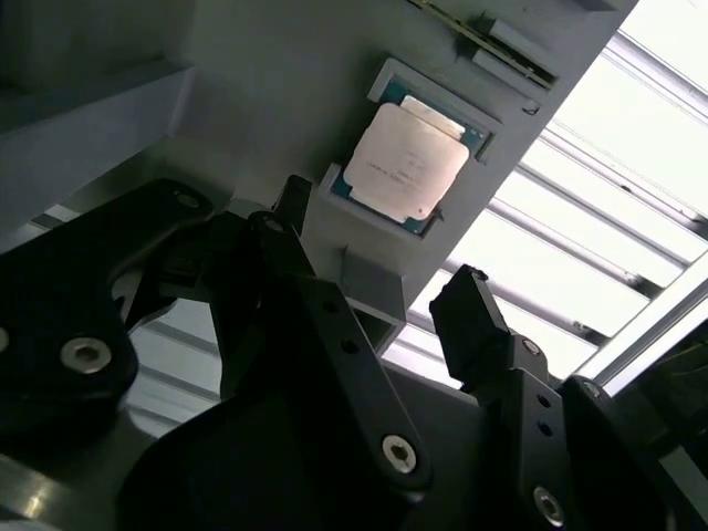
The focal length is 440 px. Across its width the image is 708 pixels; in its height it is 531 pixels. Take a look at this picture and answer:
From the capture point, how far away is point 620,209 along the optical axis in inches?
8.45

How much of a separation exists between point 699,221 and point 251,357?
0.236 m

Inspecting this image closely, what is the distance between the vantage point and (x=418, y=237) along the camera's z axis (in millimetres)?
204

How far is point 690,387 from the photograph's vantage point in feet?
4.426

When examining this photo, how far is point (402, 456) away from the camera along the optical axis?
0.061 metres

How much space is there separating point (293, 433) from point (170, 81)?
0.150 metres

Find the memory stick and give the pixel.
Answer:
(476, 38)

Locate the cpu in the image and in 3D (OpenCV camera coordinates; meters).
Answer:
[408,160], at (0.023, -0.043, 0.182)

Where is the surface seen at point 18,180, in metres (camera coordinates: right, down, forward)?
(-0.076, -0.019, 0.098)

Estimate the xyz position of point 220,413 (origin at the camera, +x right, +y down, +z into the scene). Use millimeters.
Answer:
(-20, 23, 67)

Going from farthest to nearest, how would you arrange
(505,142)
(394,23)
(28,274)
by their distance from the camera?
(505,142), (394,23), (28,274)

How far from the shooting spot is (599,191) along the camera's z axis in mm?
210

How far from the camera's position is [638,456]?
8.9cm

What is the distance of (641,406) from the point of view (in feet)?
4.610

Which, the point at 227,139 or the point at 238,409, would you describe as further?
the point at 227,139

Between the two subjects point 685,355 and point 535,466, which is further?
point 685,355

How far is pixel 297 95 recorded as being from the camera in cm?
18.5

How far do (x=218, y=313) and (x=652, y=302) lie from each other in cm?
24.2

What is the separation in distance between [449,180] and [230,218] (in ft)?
0.347
